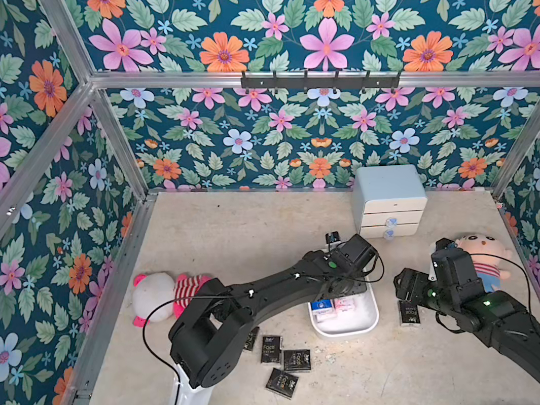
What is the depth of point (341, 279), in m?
0.661
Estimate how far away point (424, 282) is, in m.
0.752
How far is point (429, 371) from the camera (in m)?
0.868
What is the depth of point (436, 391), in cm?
83.6
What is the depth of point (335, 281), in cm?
65.2
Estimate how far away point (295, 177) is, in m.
1.227
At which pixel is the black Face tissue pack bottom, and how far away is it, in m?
(280, 381), 0.825 m
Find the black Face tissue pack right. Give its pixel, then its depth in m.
(299, 359), 0.856 m
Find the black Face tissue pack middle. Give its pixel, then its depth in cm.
(270, 353), 86.7 cm
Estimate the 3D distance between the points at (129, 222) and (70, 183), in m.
0.304
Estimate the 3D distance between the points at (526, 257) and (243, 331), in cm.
98.6
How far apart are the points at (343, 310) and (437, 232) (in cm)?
41.9
